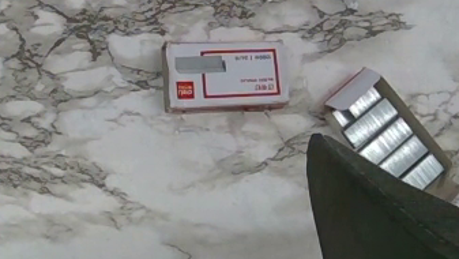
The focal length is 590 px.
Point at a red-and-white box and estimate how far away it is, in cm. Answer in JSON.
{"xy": [222, 74], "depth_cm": 32.8}
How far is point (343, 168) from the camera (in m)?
0.120
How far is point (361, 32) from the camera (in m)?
0.359
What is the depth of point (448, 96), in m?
0.355
